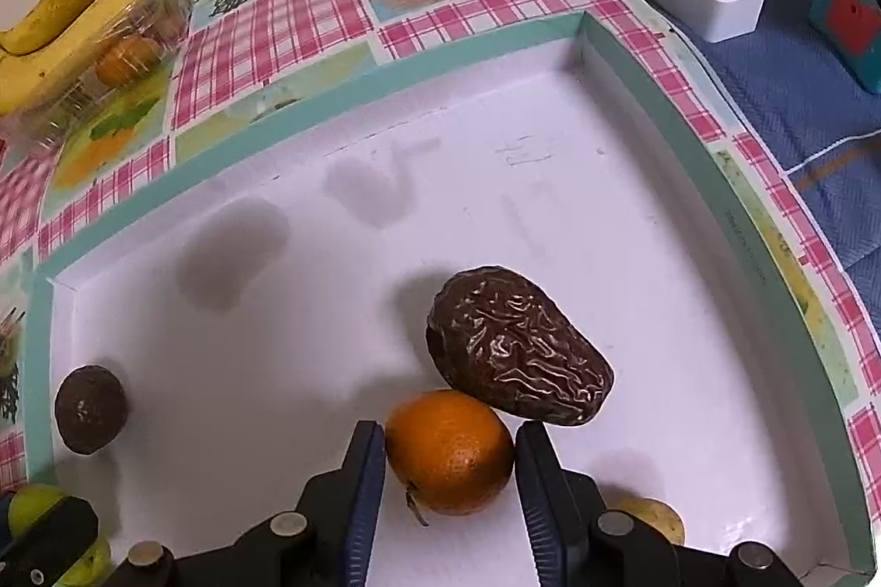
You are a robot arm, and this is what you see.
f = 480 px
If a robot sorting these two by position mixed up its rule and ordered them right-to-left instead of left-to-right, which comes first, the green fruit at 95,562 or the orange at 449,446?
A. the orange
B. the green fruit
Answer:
A
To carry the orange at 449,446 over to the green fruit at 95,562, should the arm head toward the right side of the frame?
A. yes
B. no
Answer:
B
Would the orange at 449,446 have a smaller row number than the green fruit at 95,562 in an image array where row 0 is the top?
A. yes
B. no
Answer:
A
